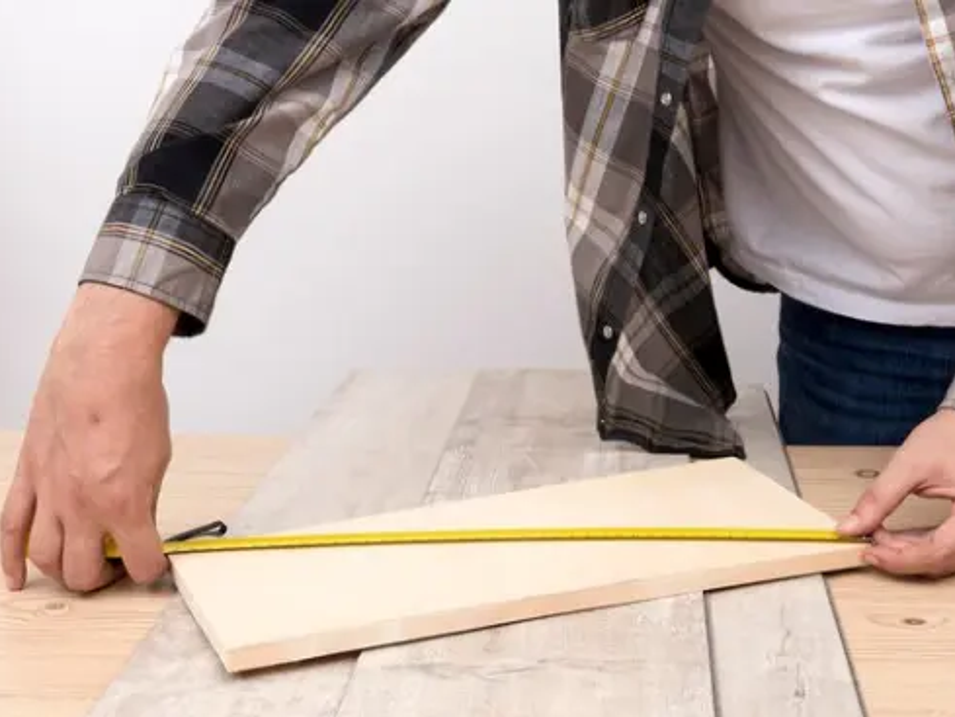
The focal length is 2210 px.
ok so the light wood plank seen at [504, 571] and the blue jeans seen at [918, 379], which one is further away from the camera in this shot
My answer is the blue jeans.
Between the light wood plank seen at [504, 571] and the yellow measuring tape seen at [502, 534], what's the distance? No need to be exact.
Roughly 6 cm.
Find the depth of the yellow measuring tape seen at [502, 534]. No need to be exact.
It's about 158 cm away.
